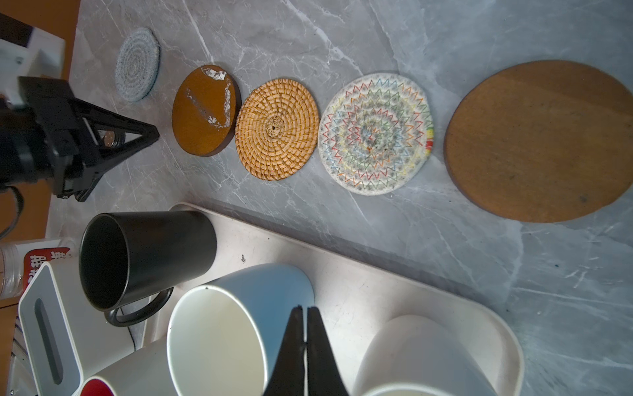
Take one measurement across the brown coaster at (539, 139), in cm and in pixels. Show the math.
Real size ≈ 10.8 cm
Edges: (538, 61), (538, 222)
Apparent size = 222 − 61 = 161 px
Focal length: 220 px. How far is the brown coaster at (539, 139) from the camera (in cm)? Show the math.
Distance from the camera = focal length × real size ÷ apparent size = 220 × 10.8 ÷ 161 = 14.8 cm
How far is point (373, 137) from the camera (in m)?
0.206
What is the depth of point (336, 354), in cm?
21.3
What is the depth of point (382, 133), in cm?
20.3
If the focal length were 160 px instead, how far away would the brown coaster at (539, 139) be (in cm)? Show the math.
Distance from the camera = focal length × real size ÷ apparent size = 160 × 10.8 ÷ 161 = 10.7 cm
